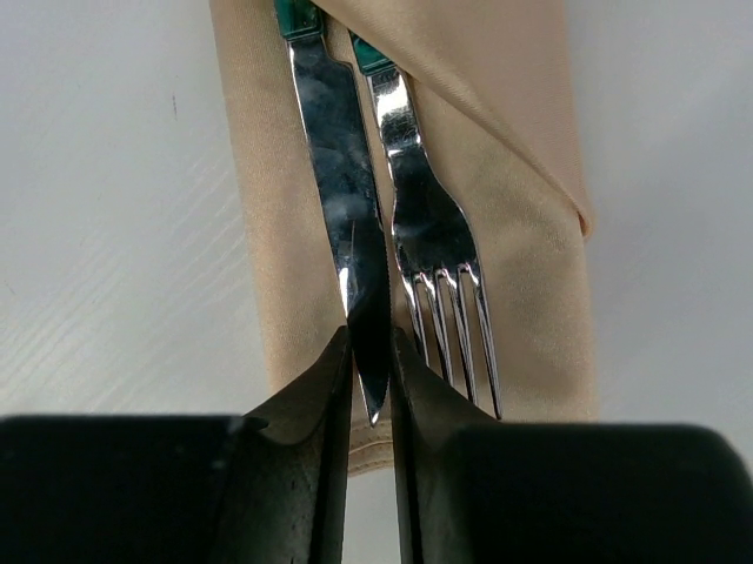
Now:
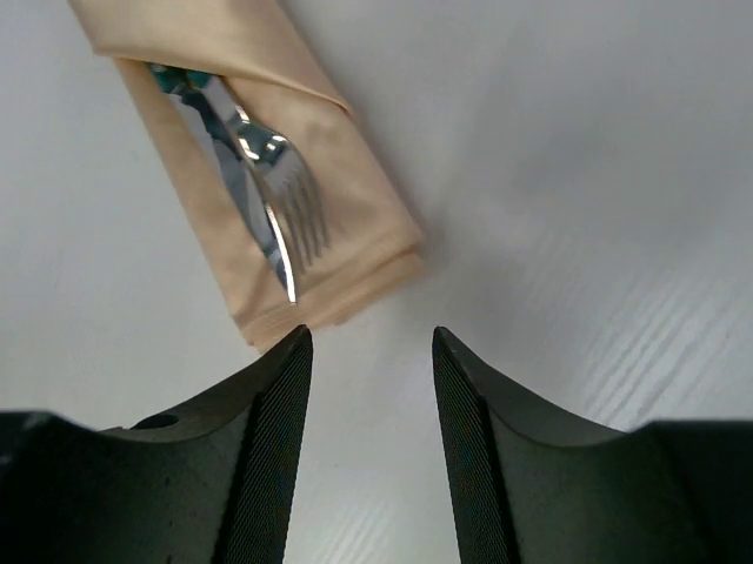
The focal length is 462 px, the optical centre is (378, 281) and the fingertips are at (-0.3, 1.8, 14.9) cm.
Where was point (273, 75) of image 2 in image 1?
[500, 126]
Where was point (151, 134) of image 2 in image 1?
[225, 90]
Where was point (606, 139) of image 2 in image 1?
out of view
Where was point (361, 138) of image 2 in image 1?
[585, 272]
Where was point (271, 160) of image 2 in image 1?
[427, 232]
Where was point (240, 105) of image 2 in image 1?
[421, 130]
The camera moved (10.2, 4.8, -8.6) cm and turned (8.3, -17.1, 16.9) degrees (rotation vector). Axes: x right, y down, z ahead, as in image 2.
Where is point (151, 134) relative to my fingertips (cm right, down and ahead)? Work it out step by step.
Same point in image 1: (225, 90)
Lens distortion: small
Without the rotation = (225, 90) rotated by (-8.3, 17.1, -16.9) degrees = (336, 201)
Shift in x = 336 - 151 = 185 px
Pixels from centre = 336 - 378 = -42 px
Depth = (focal length * move right - pixels from centre * move ahead) / shift = (462 * 10.2 - (-42) * (-8.6)) / 185 = (4712.4 - 361.2) / 185 = 4351.2 / 185 = 23.5 cm
Right of the camera: about -11.7 cm
Down from the camera: about -7.6 cm
From the fingertips = (right, down, depth) - fingertips = (-11.7, -7.6, 23.5) - (-0.3, 1.8, 14.9) = (-11.4, -9.4, 8.6) cm
Would the fingertips close on that exact spot? no
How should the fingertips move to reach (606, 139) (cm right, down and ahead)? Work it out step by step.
Same point in image 1: out of view, so can't triangulate
Depth: about 17.2 cm
Right of the camera: about 8.6 cm
Down from the camera: about -5.4 cm
From the fingertips = (right, down, depth) - fingertips = (8.6, -5.4, 17.2) - (-0.3, 1.8, 14.9) = (8.9, -7.2, 2.3) cm
Would the fingertips close on that exact spot? no
